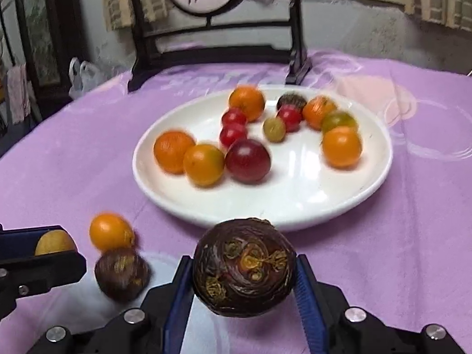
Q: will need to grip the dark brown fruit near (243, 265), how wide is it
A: Around 42 mm across.
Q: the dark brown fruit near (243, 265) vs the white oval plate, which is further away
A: The white oval plate is farther.
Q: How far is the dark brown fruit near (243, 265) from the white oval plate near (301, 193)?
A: Just about 139 mm.
